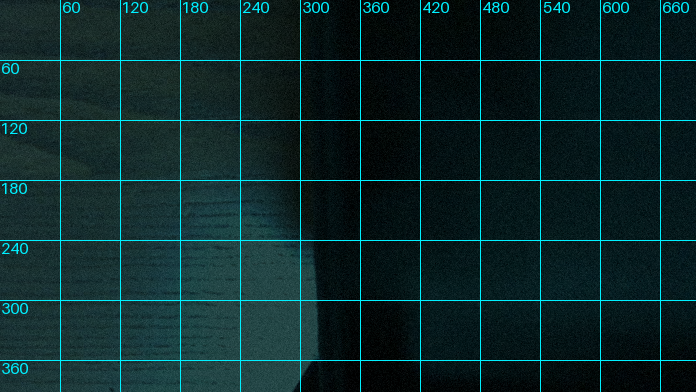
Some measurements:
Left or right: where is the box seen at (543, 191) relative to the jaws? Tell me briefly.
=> Right!
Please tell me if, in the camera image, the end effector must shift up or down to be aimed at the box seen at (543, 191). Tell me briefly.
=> Should be up.
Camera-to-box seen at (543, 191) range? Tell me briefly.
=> Maybe 11.9 cm.
